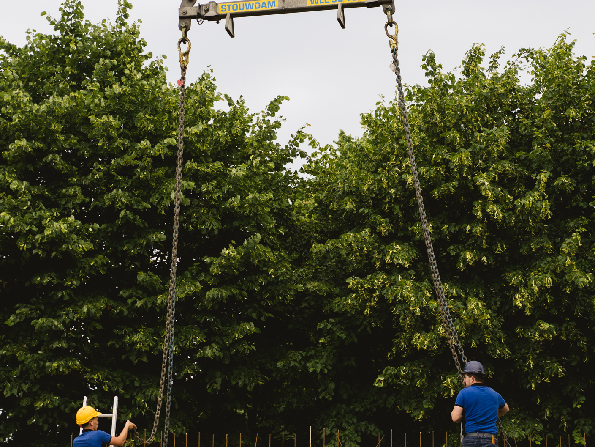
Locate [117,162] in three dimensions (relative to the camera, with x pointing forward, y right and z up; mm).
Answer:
(16489, -3701, 1262)

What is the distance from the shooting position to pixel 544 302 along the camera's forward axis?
15498 mm

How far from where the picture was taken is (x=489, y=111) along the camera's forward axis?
59.1 feet

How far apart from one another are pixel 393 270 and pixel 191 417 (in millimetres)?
5531

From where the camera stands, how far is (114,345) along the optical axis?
1669cm

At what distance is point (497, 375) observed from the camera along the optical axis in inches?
656

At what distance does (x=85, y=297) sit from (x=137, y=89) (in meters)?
4.71

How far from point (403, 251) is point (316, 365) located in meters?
3.23

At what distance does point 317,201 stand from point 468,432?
1198cm

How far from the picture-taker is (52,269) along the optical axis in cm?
1643

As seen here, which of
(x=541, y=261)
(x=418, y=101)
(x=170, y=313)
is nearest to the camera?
(x=170, y=313)

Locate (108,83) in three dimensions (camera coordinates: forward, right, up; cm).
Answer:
(1837, -432, 320)

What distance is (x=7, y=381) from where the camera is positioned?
15337 mm

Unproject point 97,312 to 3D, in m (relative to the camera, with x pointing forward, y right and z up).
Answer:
(15.69, -3.92, -1.74)

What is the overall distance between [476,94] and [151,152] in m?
7.26

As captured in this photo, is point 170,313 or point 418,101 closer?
point 170,313

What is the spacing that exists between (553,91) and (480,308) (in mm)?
5611

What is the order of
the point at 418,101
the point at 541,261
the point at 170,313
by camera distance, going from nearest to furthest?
1. the point at 170,313
2. the point at 541,261
3. the point at 418,101

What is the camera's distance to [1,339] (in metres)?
16.0

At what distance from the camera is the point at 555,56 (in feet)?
60.1

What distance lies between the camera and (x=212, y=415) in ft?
59.5

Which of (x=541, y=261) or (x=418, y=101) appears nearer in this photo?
(x=541, y=261)
